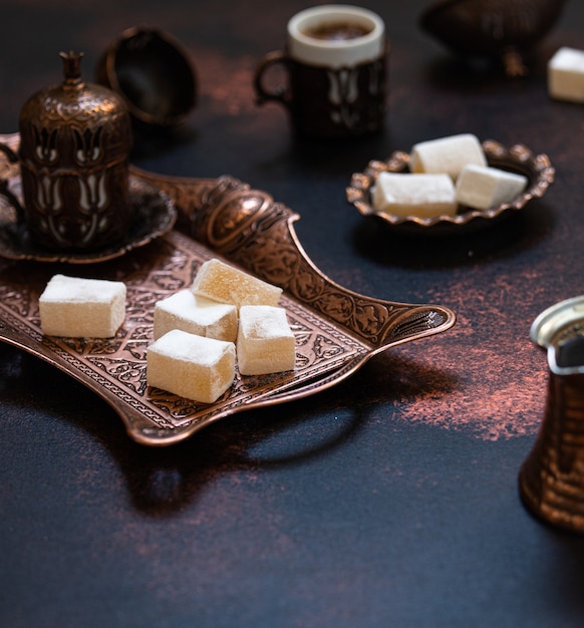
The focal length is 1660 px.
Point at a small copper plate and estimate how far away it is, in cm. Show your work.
Location: (465, 216)
Opposite edges: (350, 202), (553, 176)
Span in the image = sqrt((553 - 350)**2 + (202 - 176)**2) = 205 px
Physical span ~ 10.6 cm
Distance from the camera = focal length * physical span / span in the image = 1660 * 10.6 / 205 = 85.8 cm
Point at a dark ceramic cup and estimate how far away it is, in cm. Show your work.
Location: (330, 72)
Opposite edges: (315, 136), (346, 5)
Span in the image = sqrt((346 - 315)**2 + (136 - 5)**2) = 135 px
Physical span ~ 7.7 cm
Distance from the camera = focal length * physical span / span in the image = 1660 * 7.7 / 135 = 94.7 cm
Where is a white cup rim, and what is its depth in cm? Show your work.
Location: (335, 47)
Opposite edges: (288, 37), (384, 36)
Span in the image = sqrt((384 - 288)**2 + (37 - 36)**2) = 96 px
Physical span ~ 5.4 cm
Distance from the camera = focal length * physical span / span in the image = 1660 * 5.4 / 96 = 93.4 cm
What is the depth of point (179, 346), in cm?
72.4
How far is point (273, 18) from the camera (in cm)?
113.5
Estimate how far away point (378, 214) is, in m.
0.834
